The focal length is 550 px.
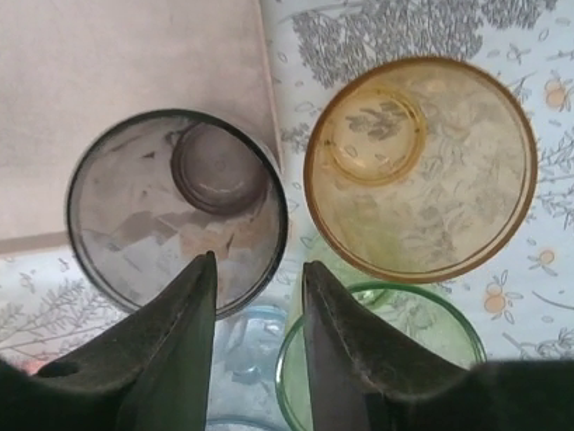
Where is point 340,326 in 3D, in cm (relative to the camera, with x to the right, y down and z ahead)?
(0.9, 1.9, 9.7)

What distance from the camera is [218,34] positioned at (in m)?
0.318

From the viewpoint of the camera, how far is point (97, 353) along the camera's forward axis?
0.082m

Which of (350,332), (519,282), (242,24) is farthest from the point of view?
(519,282)

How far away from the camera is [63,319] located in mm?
369

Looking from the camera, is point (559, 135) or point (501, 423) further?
point (559, 135)

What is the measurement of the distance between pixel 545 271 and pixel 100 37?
0.309 metres

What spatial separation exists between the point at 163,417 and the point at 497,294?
1.052 ft

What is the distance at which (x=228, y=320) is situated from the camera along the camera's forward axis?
366 mm

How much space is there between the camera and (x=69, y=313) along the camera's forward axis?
14.49 inches

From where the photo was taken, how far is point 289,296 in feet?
1.184

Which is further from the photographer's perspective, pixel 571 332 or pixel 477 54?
pixel 571 332

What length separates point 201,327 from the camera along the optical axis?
4.46 inches

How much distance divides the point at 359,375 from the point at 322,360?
0.031 meters

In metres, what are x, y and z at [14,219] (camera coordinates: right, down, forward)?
(-0.176, 0.003, 0.349)

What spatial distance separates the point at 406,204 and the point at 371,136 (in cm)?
4.7

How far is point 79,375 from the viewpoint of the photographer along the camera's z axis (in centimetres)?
7.1
